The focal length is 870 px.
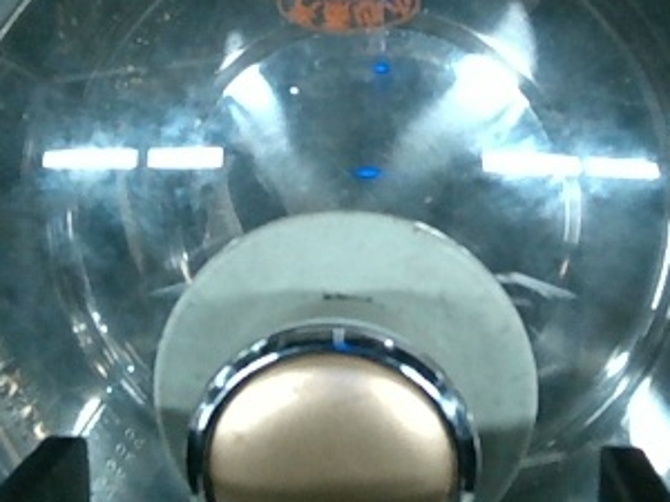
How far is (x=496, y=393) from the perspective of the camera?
0.153 meters

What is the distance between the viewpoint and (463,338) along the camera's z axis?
0.150m

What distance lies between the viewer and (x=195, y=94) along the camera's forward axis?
0.685 feet

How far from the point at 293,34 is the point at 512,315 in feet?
0.287

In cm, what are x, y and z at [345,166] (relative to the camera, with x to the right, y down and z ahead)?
(0.3, -2.1, 20.9)

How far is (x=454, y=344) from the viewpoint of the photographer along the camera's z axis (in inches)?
5.87

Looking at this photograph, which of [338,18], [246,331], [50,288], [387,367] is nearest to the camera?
[387,367]

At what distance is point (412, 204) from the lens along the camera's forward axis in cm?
21.1

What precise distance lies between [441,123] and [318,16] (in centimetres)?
3.9

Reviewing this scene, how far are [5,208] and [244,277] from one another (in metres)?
0.088

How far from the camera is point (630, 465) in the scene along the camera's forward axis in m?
0.141

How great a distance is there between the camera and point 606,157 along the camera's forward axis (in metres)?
0.205

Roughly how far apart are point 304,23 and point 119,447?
0.120 meters

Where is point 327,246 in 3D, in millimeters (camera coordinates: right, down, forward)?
(-1, -1, 150)

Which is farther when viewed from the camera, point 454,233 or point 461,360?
point 454,233

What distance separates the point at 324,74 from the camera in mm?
203

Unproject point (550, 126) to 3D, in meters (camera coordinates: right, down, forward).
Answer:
(0.052, -0.030, 0.204)

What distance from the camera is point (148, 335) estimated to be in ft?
0.758

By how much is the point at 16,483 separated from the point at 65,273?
9.2cm

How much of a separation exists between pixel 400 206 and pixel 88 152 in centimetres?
7.7

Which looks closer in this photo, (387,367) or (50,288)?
(387,367)

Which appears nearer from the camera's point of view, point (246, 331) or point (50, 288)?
point (246, 331)

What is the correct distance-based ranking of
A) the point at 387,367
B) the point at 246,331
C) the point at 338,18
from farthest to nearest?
1. the point at 338,18
2. the point at 246,331
3. the point at 387,367
